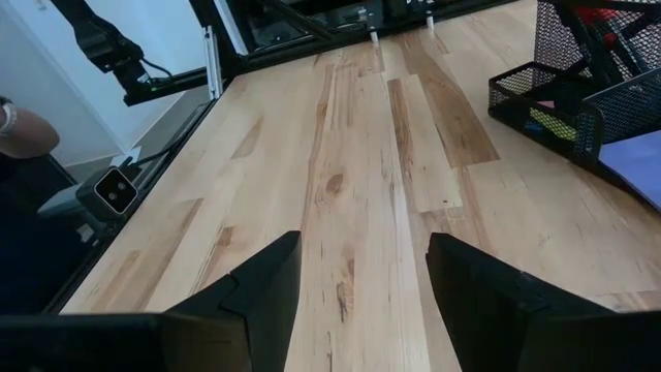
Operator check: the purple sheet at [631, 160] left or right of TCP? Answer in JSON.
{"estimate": "right"}
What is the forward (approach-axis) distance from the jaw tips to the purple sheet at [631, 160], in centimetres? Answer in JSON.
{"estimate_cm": 13.8}
